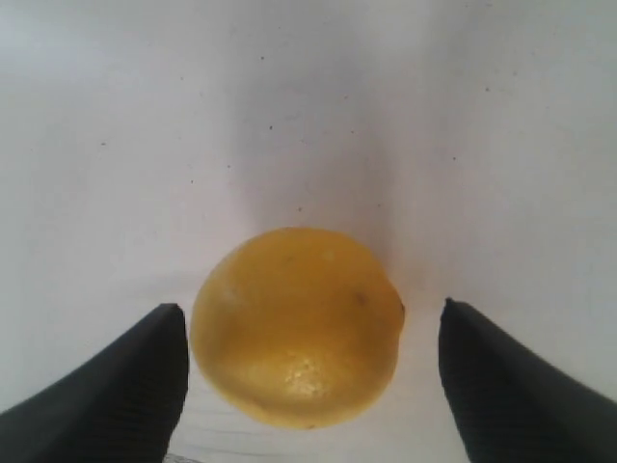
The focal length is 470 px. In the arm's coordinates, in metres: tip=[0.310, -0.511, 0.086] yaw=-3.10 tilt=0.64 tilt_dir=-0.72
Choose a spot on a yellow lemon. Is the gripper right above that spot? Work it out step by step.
Yellow lemon: pixel (298, 329)
Where the gripper would land: (313, 336)
Gap right in the image ≈ -0.001 m
Gap up in the image ≈ 0.002 m
Image right, in the arm's axes = (cos(yaw), sin(yaw)) = (cos(-3.10), sin(-3.10)) = (-0.999, -0.042)
Image up, in the arm's axes = (-sin(yaw), cos(yaw)) = (0.042, -0.999)
Move = gap right × image right + gap up × image up = -0.001 × (-0.999, -0.042) + 0.002 × (0.042, -0.999) = (0.001, -0.002) m
New position = tip + move = (0.310, -0.511) + (0.001, -0.002) = (0.311, -0.513) m
Distance to move = √(0.001² + (-0.002)²) = 0.002 m
Lined up (within 0.02 m)? 0.002 < 0.02, so yes
